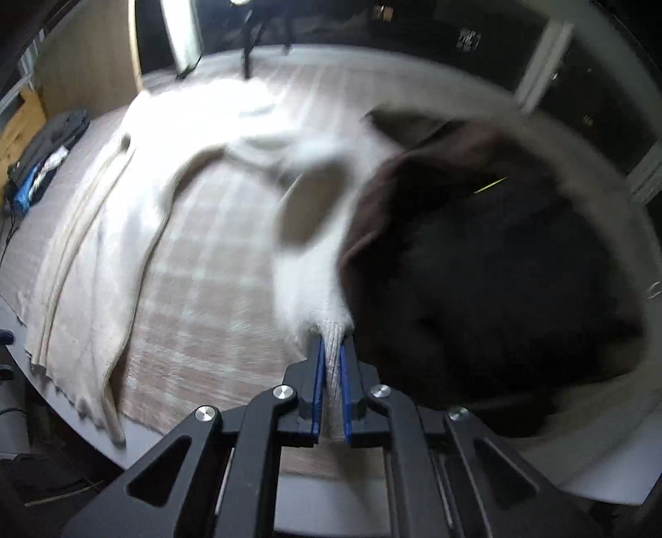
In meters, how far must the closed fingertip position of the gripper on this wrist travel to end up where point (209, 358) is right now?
0.107

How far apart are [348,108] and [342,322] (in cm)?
35.4

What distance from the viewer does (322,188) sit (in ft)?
0.522

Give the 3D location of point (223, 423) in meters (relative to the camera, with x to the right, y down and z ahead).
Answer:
(-0.032, 0.045, 0.062)

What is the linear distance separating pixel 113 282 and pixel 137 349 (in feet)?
0.245

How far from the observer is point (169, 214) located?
0.747ft

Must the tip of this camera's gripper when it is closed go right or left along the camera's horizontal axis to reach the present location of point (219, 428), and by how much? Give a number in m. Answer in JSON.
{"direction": "left", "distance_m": 0.033}

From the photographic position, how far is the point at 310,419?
66 mm

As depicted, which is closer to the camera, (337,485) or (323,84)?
(337,485)

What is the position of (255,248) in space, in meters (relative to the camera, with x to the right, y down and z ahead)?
(-0.063, -0.022, 0.210)

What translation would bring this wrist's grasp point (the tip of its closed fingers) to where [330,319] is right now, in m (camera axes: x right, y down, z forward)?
(0.000, -0.016, -0.012)

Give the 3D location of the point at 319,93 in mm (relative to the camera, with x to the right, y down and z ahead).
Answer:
(-17, -309, 354)

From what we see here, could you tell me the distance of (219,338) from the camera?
179 millimetres

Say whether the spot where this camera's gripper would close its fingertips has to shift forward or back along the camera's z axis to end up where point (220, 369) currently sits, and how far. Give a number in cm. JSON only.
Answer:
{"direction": "forward", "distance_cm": 4.1}

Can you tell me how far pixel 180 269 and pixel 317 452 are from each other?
188 millimetres

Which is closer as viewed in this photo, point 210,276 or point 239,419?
point 239,419

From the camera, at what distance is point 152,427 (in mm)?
141

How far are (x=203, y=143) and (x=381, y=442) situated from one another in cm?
36.0

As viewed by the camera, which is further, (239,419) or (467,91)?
(467,91)

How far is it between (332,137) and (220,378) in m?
0.296

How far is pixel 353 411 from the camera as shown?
0.068 metres

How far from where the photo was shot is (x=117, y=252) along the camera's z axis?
198 mm

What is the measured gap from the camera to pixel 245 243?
0.211 m

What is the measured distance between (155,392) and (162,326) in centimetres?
5.8

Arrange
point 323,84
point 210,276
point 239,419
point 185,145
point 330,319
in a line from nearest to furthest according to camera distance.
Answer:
1. point 239,419
2. point 330,319
3. point 210,276
4. point 185,145
5. point 323,84

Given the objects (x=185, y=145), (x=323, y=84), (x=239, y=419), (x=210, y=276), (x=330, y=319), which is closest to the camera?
(x=239, y=419)

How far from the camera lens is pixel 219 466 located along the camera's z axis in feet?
0.171
